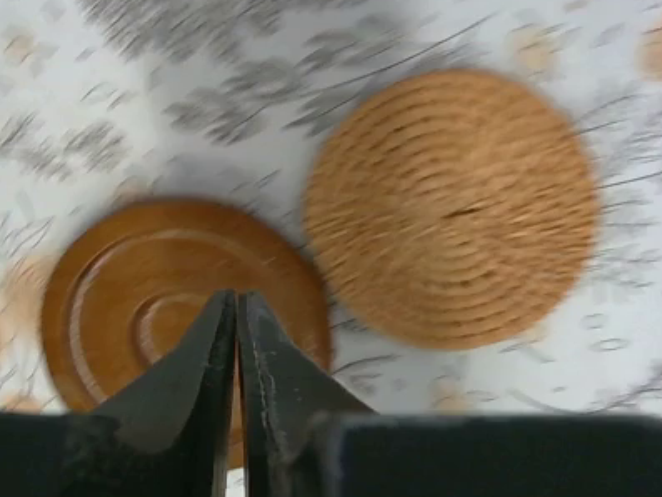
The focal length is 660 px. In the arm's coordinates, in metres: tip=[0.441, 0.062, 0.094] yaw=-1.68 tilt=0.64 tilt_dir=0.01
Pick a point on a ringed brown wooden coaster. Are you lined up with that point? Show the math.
Ringed brown wooden coaster: pixel (125, 299)
Where the gripper would land if lowered straight down: (261, 218)
Gap right in the image ≈ -0.049 m
Gap up in the image ≈ -0.030 m
Image right, in the arm's axes = (cos(yaw), sin(yaw)) = (cos(-1.68), sin(-1.68)) = (-0.109, -0.994)
Image up, in the arm's axes = (-sin(yaw), cos(yaw)) = (0.994, -0.109)
Move = gap right · image right + gap up · image up = -0.049 · (-0.109, -0.994) + (-0.030) · (0.994, -0.109) = (-0.024, 0.052) m
Target = tip + move = (0.441, 0.062) + (-0.024, 0.052) = (0.417, 0.114) m
Length of the move = √((-0.024)² + 0.052²) = 0.057 m
Lined up (within 0.02 m)? 0.057 ≥ 0.02, so no
